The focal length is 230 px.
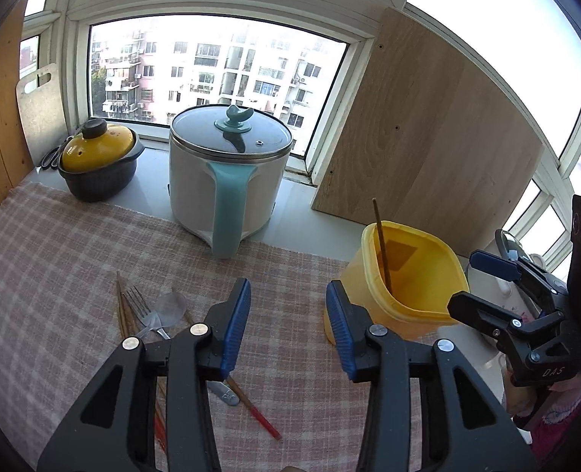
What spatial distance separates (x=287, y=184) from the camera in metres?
0.48

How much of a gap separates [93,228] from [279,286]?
0.30 m

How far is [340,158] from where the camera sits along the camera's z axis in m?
0.38

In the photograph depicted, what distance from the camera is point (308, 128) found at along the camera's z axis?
47.5cm

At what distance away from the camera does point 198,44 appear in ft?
1.08

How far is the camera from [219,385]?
20.6cm

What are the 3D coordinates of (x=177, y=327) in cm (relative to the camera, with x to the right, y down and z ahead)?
(-13.1, 10.7, 23.5)

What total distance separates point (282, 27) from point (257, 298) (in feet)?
1.55

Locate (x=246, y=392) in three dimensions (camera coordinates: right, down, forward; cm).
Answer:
(-4.7, 17.2, 21.1)

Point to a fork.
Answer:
[148, 317]

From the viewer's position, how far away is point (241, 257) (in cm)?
32.7

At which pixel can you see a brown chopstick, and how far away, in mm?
[382, 245], 236 mm

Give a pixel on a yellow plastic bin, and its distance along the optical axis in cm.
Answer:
(366,290), 20.1 cm

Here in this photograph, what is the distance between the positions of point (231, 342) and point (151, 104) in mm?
584

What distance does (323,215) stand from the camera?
1.478ft

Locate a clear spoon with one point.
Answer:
(171,305)

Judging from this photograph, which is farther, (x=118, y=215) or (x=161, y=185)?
(x=161, y=185)

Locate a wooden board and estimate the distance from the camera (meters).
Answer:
[423, 139], 0.348 meters

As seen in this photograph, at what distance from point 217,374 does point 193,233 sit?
281 millimetres

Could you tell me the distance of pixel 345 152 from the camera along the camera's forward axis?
0.38 meters

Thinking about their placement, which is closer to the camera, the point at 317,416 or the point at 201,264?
the point at 317,416

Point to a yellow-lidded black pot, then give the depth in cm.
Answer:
[101,161], 25.8 cm
